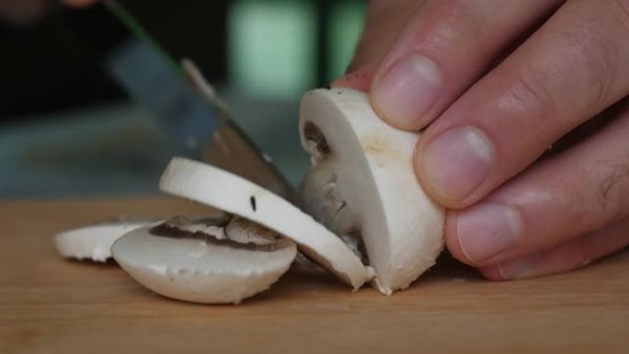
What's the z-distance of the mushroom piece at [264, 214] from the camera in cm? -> 32.6
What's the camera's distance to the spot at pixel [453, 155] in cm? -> 32.8
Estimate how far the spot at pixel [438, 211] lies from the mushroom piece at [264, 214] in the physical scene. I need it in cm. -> 3.6
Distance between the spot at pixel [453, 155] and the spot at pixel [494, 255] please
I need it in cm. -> 2.5
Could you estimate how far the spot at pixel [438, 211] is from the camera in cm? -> 33.4
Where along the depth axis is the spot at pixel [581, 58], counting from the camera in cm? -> 33.8
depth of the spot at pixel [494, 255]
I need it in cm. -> 34.0
